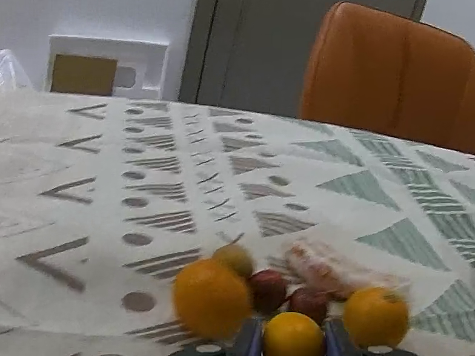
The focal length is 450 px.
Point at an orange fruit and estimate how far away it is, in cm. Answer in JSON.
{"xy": [211, 298], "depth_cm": 21.4}
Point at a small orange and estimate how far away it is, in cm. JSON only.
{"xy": [295, 347], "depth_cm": 13.2}
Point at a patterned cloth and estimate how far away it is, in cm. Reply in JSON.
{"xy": [29, 243], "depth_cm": 24.1}
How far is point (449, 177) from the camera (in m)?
0.511
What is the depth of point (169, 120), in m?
0.454
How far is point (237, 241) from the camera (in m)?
0.297
